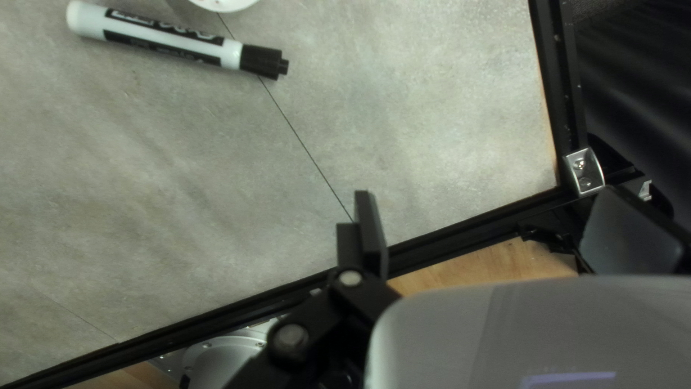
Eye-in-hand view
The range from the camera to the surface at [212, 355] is 406 millimeters.
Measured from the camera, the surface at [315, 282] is 356 millimeters away.
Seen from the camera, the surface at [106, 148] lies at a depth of 275 millimeters.
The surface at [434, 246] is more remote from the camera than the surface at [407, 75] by 75 millimeters.
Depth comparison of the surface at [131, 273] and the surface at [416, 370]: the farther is the surface at [131, 273].
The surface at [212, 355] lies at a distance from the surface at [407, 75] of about 340 millimeters.
